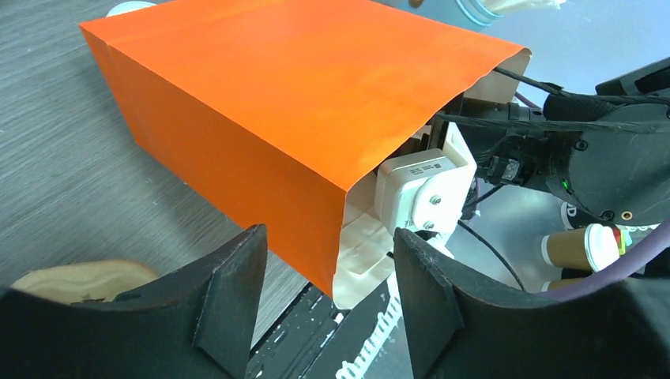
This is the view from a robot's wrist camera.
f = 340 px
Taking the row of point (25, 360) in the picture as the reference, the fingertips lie above it.
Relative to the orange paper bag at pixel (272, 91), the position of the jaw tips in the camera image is lower.
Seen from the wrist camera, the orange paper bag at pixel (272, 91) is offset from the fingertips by 3 centimetres left.
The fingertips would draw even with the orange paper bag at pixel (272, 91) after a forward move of 8 centimetres.
